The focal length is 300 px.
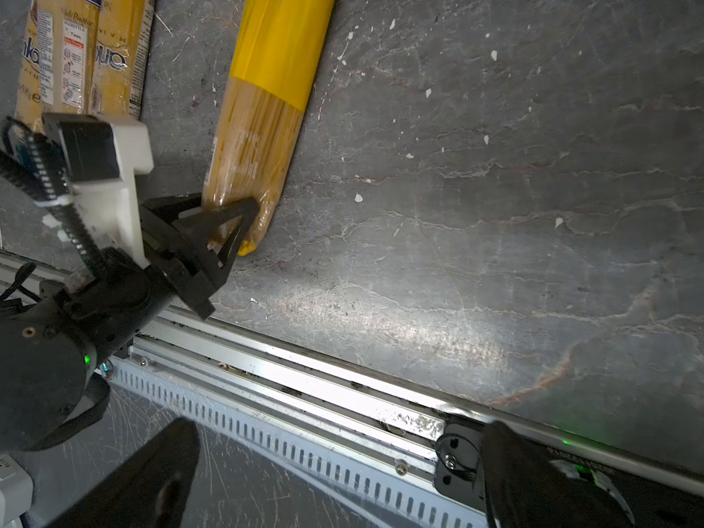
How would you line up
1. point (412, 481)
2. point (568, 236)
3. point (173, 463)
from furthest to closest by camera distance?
1. point (412, 481)
2. point (568, 236)
3. point (173, 463)

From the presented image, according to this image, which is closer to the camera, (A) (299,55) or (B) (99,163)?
(B) (99,163)

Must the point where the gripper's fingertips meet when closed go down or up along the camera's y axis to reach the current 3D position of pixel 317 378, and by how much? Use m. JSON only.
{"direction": "down", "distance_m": 0.063}

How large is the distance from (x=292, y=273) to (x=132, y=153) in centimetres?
16.5

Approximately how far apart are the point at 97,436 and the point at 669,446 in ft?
2.251

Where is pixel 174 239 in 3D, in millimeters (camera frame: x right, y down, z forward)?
(-132, -17, 213)

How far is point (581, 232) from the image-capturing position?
224 mm

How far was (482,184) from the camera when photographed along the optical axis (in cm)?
24.0

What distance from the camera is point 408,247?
265 mm

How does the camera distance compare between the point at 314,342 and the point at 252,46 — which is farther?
the point at 314,342

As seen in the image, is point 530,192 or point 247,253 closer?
point 530,192

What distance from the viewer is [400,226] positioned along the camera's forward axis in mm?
265

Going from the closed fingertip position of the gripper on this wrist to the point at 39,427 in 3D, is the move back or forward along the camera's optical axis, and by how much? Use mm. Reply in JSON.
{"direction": "forward", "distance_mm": 47}

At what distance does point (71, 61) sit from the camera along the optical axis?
320 mm

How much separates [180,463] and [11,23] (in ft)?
2.190

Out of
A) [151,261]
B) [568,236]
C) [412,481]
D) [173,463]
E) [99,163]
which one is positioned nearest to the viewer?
[173,463]

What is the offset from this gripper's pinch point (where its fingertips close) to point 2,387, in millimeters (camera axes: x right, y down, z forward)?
(-156, 3, 35)

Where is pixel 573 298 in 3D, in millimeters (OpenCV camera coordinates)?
(167, 24, 230)

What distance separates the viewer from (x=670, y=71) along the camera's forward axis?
199 millimetres

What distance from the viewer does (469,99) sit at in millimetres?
236

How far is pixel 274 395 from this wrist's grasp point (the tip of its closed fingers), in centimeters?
26.7

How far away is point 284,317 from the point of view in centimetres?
31.5

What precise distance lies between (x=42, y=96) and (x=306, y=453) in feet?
1.662

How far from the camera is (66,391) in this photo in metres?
0.149

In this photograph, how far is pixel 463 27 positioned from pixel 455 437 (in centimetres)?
31.4

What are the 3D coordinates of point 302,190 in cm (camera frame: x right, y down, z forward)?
(-5.1, -6.8, 29.1)

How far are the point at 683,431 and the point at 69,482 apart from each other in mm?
817
